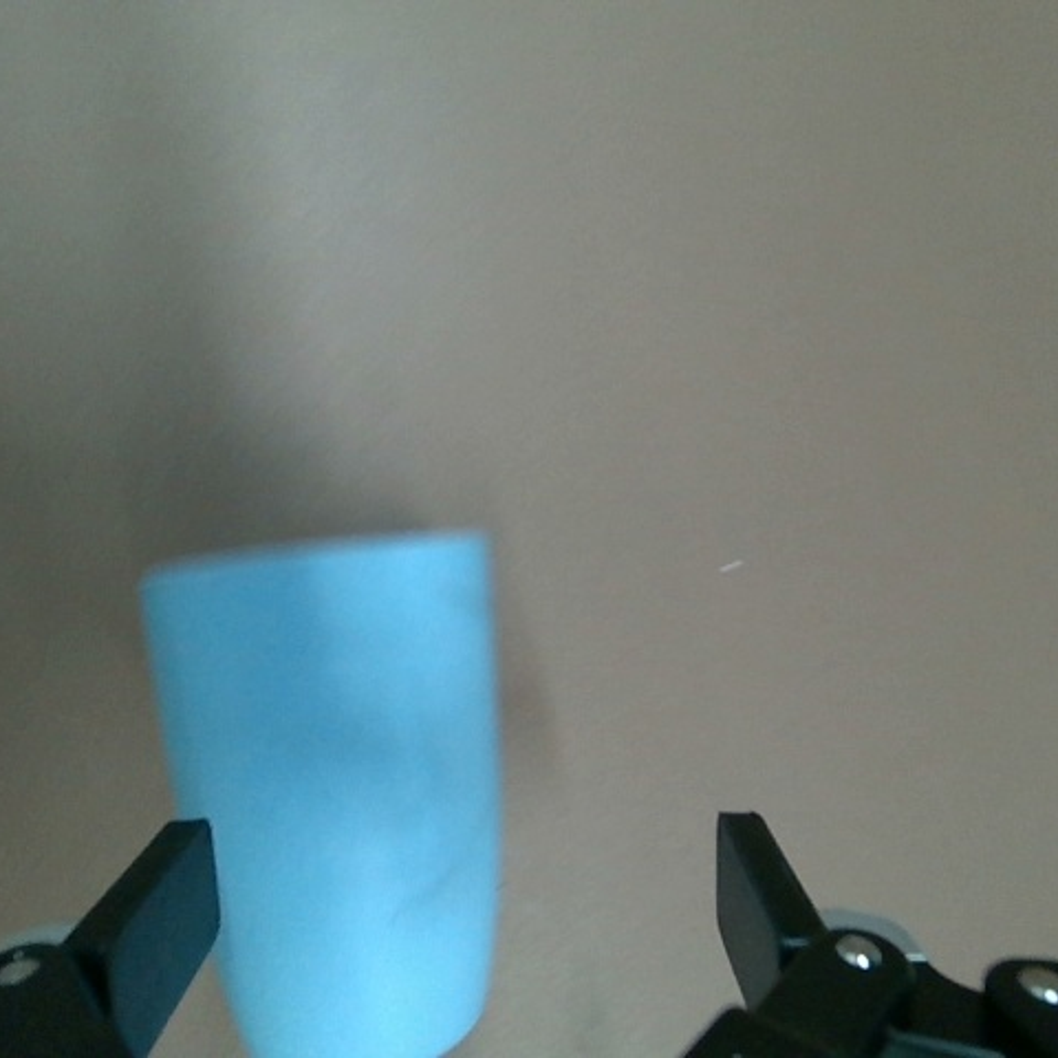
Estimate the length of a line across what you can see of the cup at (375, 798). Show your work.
Actual span: about 7.7 cm
Opposite edges: (180, 811), (499, 790)
Apparent span = sqrt((499 - 180)^2 + (811 - 790)^2) = 320 px
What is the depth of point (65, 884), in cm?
20.6
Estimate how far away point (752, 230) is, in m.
0.29
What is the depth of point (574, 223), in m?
0.28
